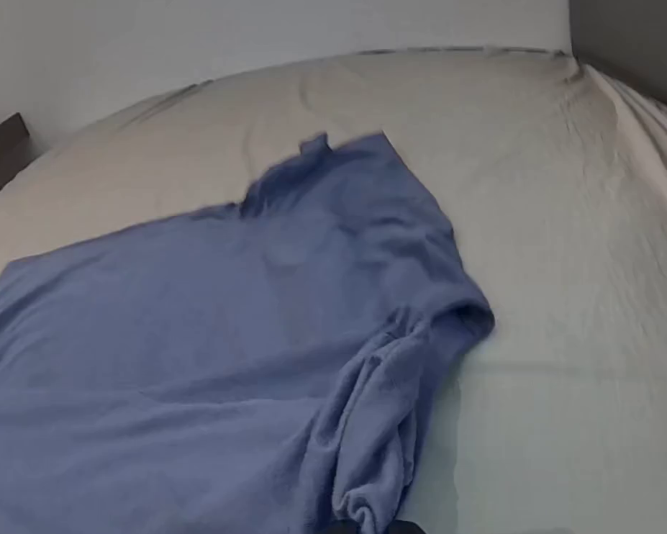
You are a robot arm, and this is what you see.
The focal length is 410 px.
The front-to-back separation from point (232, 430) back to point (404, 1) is 931 millimetres.
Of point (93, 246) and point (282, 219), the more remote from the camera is point (93, 246).
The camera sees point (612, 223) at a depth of 315 millimetres.
